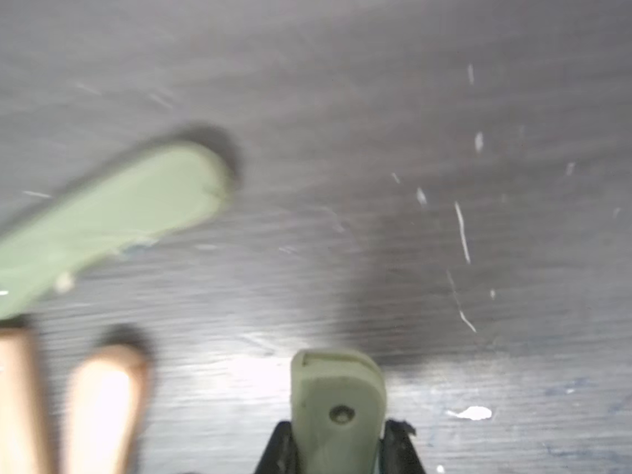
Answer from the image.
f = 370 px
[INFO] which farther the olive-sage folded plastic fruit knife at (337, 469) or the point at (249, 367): The point at (249, 367)
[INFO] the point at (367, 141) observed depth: 4.1 inches
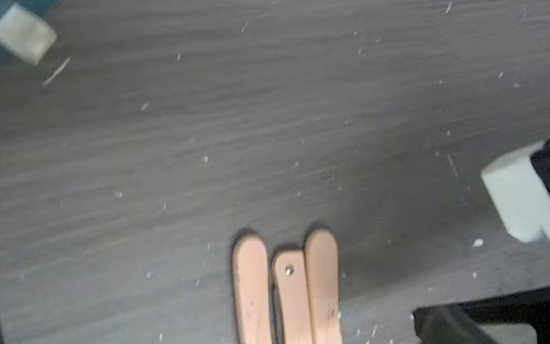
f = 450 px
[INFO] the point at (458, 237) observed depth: 15.4 inches
